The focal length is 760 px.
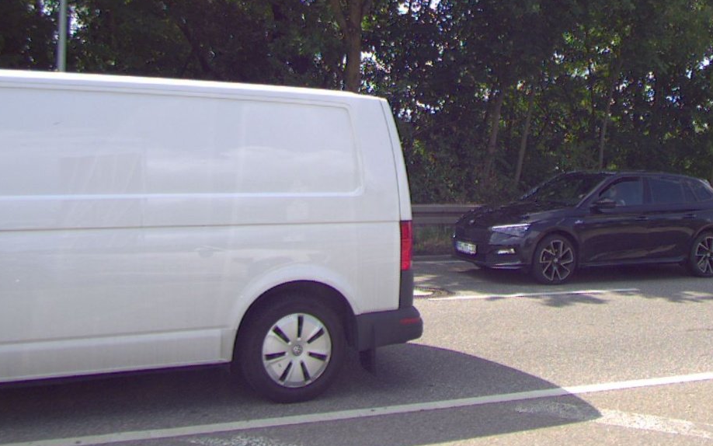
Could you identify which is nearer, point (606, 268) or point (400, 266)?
point (400, 266)

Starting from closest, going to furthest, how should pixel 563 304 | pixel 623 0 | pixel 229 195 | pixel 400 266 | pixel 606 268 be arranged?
1. pixel 229 195
2. pixel 400 266
3. pixel 563 304
4. pixel 606 268
5. pixel 623 0

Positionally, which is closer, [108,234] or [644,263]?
[108,234]

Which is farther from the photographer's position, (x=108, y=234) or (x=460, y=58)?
(x=460, y=58)

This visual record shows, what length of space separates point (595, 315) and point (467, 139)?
35.9 ft

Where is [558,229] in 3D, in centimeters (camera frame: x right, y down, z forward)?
(264, 8, 989)

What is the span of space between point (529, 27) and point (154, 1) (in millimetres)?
7947

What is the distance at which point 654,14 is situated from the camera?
49.1 ft

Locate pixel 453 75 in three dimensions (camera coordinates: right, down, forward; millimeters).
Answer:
(2138, -3106, 16518)

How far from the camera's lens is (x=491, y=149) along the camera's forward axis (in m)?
17.6

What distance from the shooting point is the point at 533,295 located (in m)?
8.52

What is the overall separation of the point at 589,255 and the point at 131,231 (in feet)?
23.3

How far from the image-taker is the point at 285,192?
4703 millimetres

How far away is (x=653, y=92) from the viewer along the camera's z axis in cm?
2280

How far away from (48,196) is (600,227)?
7.80 metres

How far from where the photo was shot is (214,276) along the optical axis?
4.53m

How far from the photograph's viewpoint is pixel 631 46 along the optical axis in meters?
15.6

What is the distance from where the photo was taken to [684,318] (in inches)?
294

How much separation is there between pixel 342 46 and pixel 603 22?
399 inches

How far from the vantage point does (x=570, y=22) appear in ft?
46.2

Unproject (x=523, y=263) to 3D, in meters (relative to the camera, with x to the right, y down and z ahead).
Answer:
(2.48, 0.56, 11.30)

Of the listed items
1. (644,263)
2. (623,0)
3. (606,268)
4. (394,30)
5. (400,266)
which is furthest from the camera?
(394,30)

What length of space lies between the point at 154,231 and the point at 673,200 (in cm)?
837
